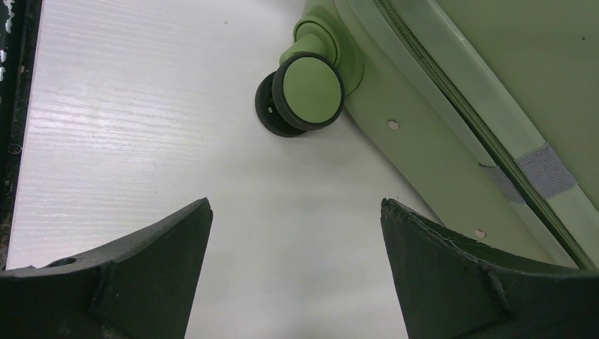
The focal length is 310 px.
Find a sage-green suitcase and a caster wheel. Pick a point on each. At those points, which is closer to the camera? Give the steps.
Sage-green suitcase: pixel (460, 78), depth ≈ 16.0 cm
Caster wheel: pixel (300, 94), depth ≈ 20.6 cm
Comparison: 16.0 < 20.6
Answer: sage-green suitcase
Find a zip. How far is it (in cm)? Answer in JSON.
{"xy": [500, 155], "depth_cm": 17.7}
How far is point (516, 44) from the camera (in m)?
0.137
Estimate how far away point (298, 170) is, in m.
0.252
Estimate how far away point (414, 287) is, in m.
0.106
